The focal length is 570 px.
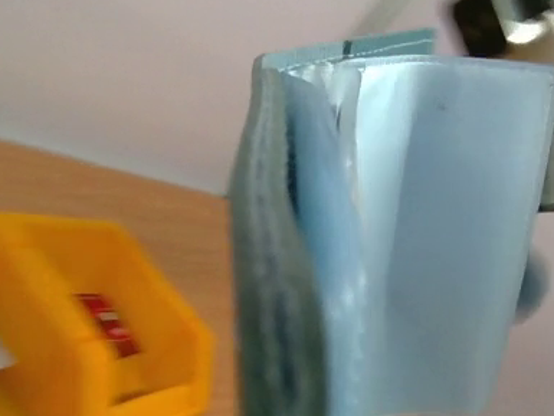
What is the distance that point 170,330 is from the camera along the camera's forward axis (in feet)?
1.520

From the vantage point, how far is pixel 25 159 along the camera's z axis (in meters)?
0.661

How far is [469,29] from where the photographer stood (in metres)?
0.317

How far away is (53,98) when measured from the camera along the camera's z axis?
27.74 inches

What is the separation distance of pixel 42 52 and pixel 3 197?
0.186 meters

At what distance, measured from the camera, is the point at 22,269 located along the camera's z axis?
1.233 feet

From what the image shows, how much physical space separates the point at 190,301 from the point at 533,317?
47.0cm

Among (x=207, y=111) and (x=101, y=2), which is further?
(x=207, y=111)

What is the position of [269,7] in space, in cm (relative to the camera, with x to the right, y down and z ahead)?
(-0.9, -28.2, 82.4)

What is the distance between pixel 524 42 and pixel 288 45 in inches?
24.66

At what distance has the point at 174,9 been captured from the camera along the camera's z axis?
72.9 centimetres

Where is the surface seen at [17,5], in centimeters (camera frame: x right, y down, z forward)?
(-26.7, -20.9, 60.9)

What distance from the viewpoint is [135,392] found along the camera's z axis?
1.494 feet

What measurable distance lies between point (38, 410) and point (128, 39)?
1.608ft

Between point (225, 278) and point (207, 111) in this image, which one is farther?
point (207, 111)

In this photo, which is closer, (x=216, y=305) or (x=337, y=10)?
(x=216, y=305)

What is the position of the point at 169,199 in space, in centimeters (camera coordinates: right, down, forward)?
(-15.8, -1.1, 84.0)

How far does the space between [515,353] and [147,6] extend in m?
0.663

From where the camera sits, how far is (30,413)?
0.364 meters

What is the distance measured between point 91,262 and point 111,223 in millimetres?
39

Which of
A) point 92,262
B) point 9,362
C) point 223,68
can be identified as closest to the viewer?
point 9,362

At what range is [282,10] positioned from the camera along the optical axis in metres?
0.842

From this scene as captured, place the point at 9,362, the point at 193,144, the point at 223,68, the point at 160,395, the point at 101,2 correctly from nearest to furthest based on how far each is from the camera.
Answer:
the point at 9,362 < the point at 160,395 < the point at 101,2 < the point at 223,68 < the point at 193,144
